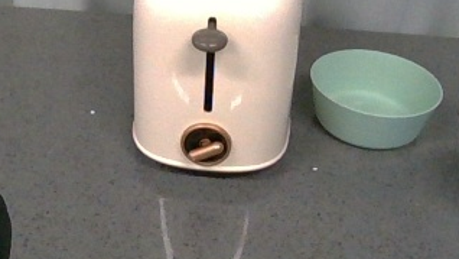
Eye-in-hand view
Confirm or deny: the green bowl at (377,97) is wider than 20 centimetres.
Nope
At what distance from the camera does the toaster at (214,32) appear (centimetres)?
38.3
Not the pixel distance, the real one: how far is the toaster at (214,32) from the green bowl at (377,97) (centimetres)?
27.1
